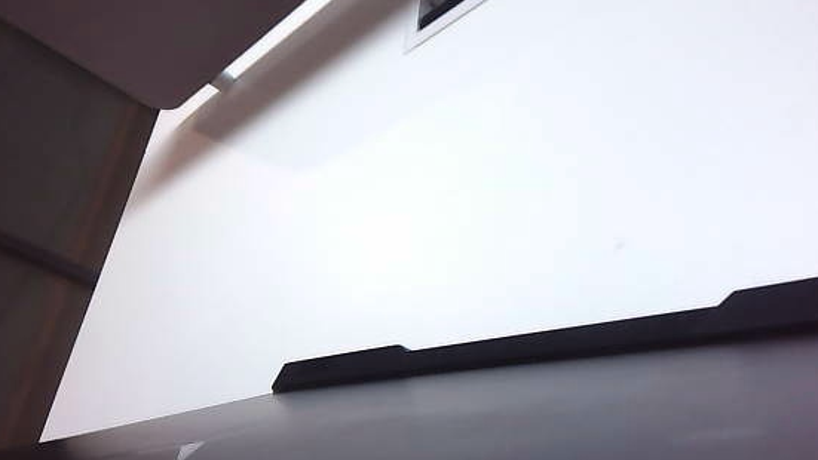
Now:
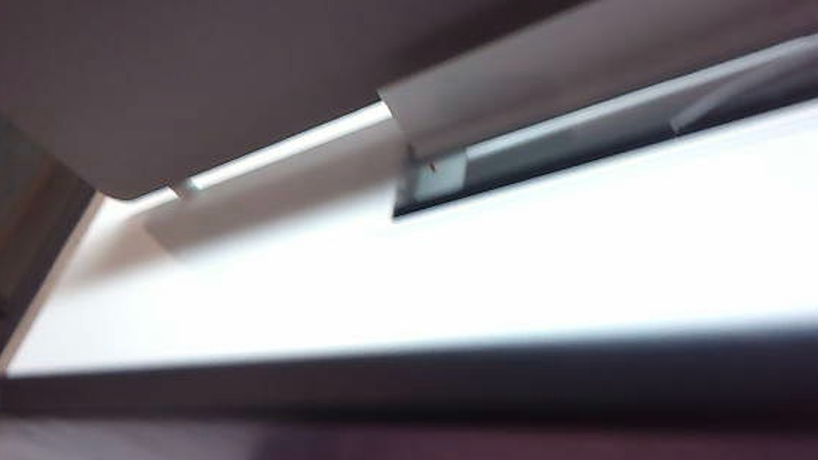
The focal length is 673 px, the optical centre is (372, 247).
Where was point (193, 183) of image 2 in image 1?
[229, 73]
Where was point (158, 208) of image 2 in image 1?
[202, 107]
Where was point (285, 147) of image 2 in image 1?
[309, 10]
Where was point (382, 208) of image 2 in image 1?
[410, 24]
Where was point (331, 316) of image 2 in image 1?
[374, 137]
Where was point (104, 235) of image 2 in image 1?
[160, 147]
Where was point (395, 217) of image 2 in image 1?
[422, 28]
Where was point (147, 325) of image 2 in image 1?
[209, 206]
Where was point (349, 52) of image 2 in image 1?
out of view
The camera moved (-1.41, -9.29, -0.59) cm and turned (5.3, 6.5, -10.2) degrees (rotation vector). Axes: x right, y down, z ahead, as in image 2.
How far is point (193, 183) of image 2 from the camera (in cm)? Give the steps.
In image 1: (229, 73)
Lens distortion: small
Without the rotation = (229, 73) rotated by (-5.3, -6.5, 10.2) degrees = (180, 105)
Disparity in y = 105 - 183 = -78 px
Pixels from centre = 105 - 247 = -142 px
Depth = (focal length * move down - pixels from centre * move ahead) / disparity = (673 * (-9.29) - (-142) * (-0.59)) / (-78) = (-6252.17 - 83.78) / (-78) = -6335.95 / (-78) = 81.2 cm
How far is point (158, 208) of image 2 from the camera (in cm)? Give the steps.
In image 1: (202, 107)
Lens distortion: small
Without the rotation = (202, 107) rotated by (-5.3, -6.5, 10.2) degrees = (145, 132)
Disparity in y = 132 - 208 = -76 px
Pixels from centre = 132 - 247 = -115 px
Depth = (focal length * move down - pixels from centre * move ahead) / disparity = (673 * (-9.29) - (-115) * (-0.59)) / (-76) = (-6252.17 - 67.85) / (-76) = -6320.02 / (-76) = 83.2 cm
